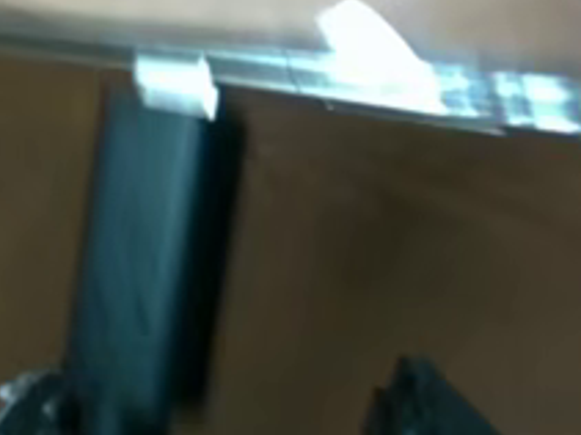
- Say whether the spot at x=307, y=273 sits closer to the lens than the spot at x=532, y=370 does. (Y/N)
- N
- is the spot at x=579, y=229 more distant from the lens than the spot at x=45, y=130
(Y/N)
- N
- Okay, the spot at x=301, y=56 versus the spot at x=271, y=312: which one's closer to the camera? Reply in plain English.
- Should be the spot at x=301, y=56.
- Between the spot at x=307, y=273 and the spot at x=271, y=312, how far is it? Round it. Reply in plain English.
- Looks like 1 in.
